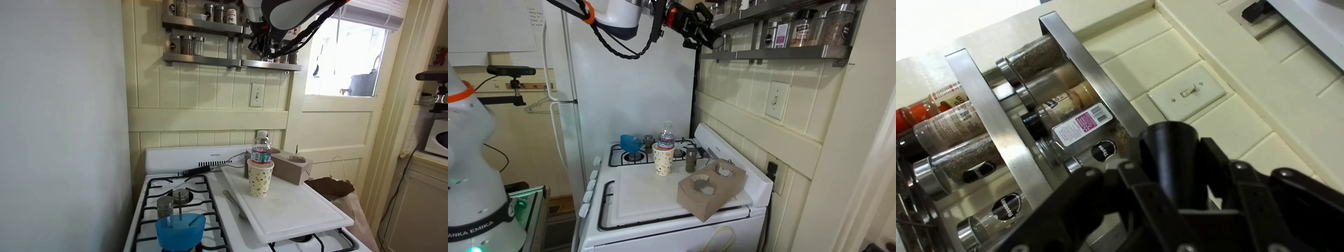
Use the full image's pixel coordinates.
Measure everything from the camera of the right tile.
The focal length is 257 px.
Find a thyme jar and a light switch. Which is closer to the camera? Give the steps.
Thyme jar: pixel (1104, 150), depth: about 30.3 cm
Light switch: pixel (1186, 93), depth: about 41.0 cm
Compare the depths: 30.3 < 41.0
Closer: thyme jar
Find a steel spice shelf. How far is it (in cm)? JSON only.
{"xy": [1093, 75], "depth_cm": 31.1}
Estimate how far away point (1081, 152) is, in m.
0.308
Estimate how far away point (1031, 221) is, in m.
0.088
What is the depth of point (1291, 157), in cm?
38.6
